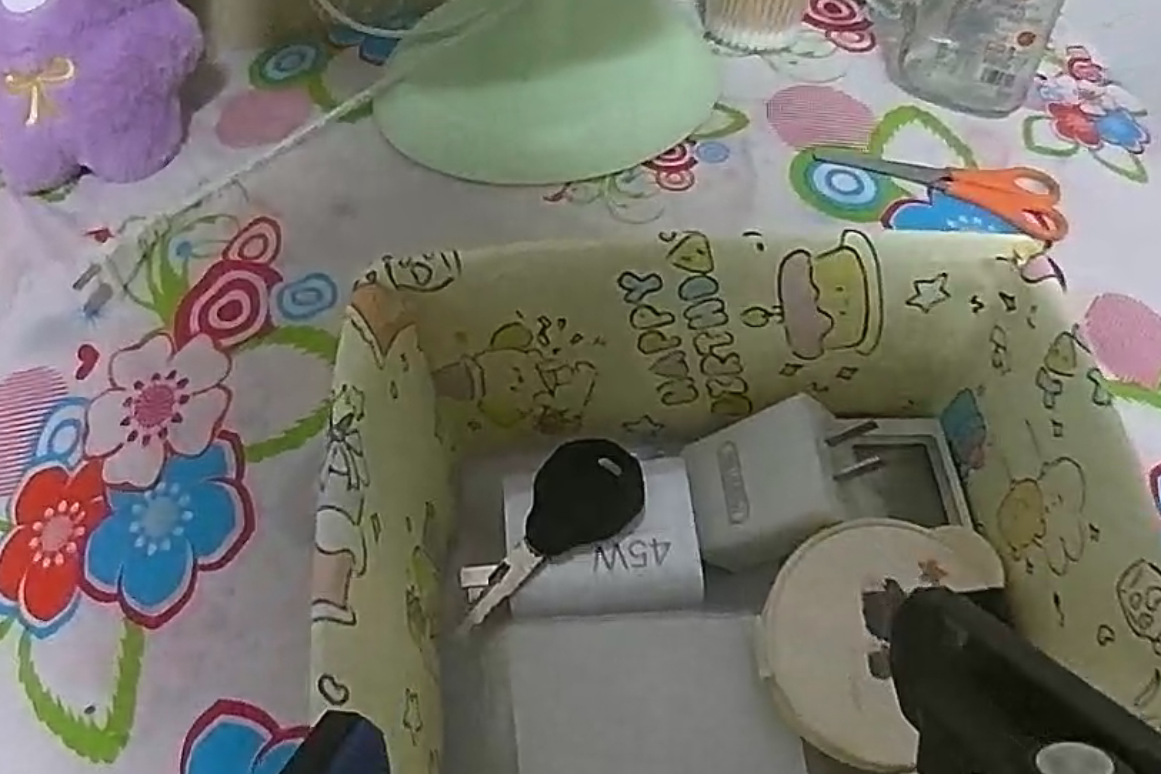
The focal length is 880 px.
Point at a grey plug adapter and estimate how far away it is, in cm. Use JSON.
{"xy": [767, 483], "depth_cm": 26.0}
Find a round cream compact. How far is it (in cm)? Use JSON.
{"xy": [844, 626], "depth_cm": 23.6}
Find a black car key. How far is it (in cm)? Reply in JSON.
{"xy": [586, 497], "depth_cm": 25.4}
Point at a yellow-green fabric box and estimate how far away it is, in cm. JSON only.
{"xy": [539, 339], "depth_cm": 24.2}
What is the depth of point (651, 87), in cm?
39.4
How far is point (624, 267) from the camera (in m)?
0.228
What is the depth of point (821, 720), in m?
0.221
